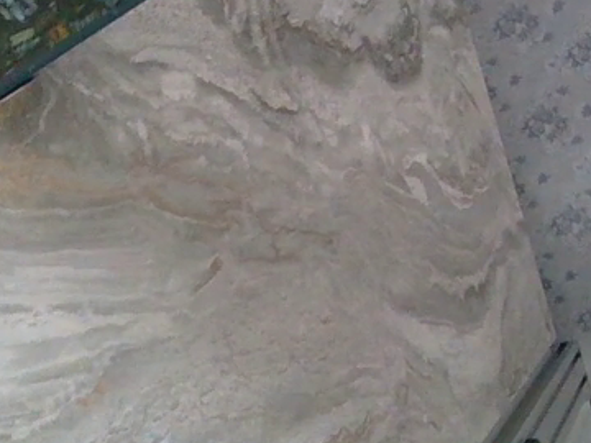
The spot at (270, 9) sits 39 cm from the camera.
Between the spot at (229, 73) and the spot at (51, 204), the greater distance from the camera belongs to the spot at (229, 73).
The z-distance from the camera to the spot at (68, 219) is 25 cm.
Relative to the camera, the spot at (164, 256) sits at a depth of 28 cm.
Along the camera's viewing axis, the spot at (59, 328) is 24 cm out.
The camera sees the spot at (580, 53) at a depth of 65 cm.
